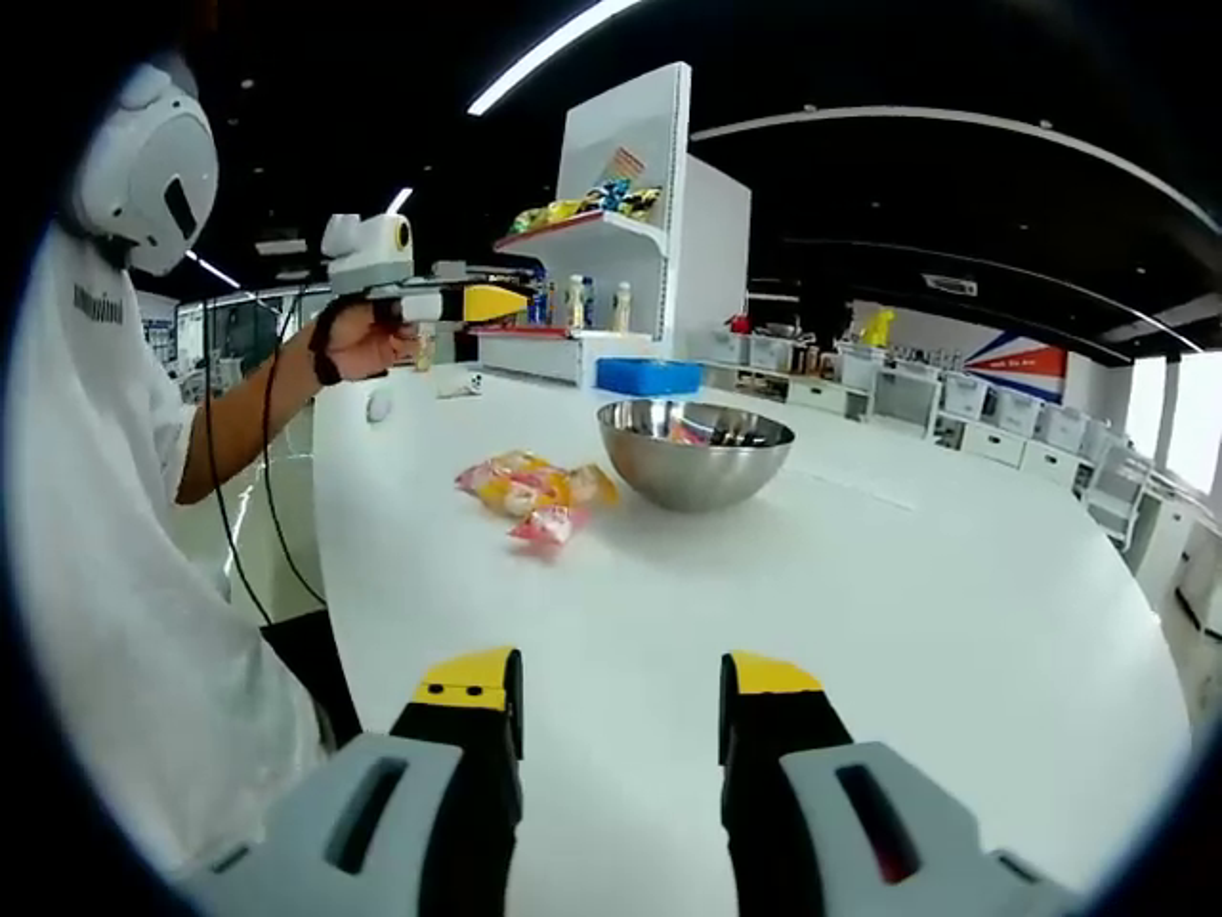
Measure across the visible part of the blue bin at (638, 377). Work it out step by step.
True size: about 32.0 cm
Edges: (596, 377), (701, 377)
Size in the image = 701 - 596 = 105 px
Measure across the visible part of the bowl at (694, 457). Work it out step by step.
True size: about 15.6 cm
Edges: (608, 450), (781, 465)
Size in the image = sqrt((781 - 608)^2 + (465 - 450)^2) = 174 px
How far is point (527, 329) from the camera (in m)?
1.228
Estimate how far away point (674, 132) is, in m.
1.086
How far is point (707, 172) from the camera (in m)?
2.765
